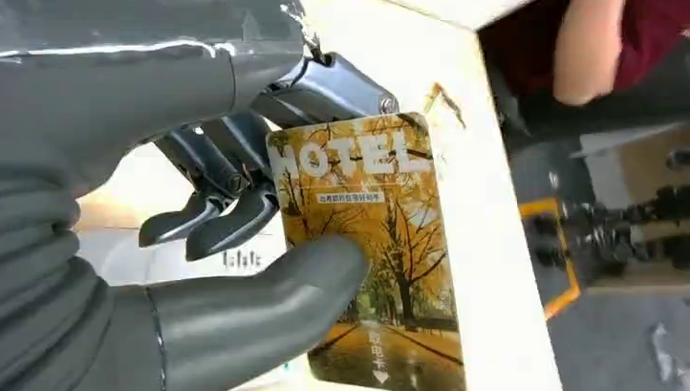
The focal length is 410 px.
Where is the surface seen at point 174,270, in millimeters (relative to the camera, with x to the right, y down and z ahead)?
(-88, 39, 216)

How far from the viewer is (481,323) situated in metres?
0.364

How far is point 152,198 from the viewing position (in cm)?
21.6

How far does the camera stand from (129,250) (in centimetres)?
20.2

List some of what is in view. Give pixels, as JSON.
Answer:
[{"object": "card", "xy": [372, 245]}]

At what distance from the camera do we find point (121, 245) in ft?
0.659

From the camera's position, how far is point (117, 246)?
0.200 meters

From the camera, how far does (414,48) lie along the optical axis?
39.6 centimetres

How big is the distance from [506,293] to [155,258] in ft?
1.074

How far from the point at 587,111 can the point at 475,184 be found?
0.305 m

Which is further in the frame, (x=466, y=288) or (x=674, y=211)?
(x=674, y=211)

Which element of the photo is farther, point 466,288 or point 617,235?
point 617,235

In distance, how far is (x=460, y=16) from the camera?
1.432 feet

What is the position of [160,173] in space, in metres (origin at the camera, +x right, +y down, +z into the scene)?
(-0.098, -0.012, 0.221)

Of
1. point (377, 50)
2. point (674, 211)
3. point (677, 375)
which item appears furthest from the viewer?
point (677, 375)

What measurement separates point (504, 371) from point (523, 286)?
0.317 feet

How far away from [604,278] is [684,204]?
0.458 meters

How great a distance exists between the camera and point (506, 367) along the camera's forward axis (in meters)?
0.371
